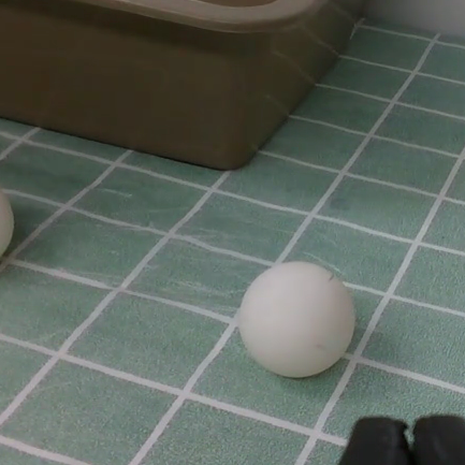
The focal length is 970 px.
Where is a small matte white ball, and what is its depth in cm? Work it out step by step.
Location: (299, 302)
Edge pixels: (256, 278), (338, 360)
Apparent size = sqrt((338 - 256)**2 + (360 - 278)**2) = 116 px
Actual size ~ 4.0 cm
Distance = focal length * actual size / apparent size = 970 * 4.0 / 116 = 33.4 cm
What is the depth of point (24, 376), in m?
0.336
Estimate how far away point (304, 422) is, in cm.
32.9
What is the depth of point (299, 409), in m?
0.334
